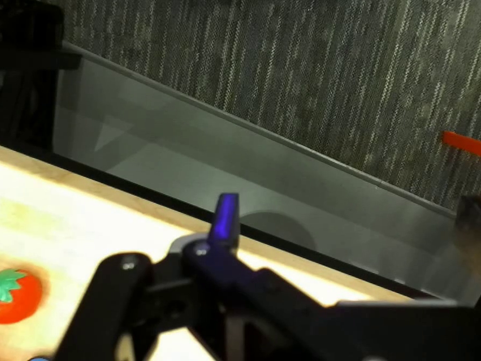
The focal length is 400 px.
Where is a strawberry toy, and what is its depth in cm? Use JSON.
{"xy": [11, 296], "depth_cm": 34.9}
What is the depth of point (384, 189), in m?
1.420
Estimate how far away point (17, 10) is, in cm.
110.9
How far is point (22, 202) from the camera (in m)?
0.357
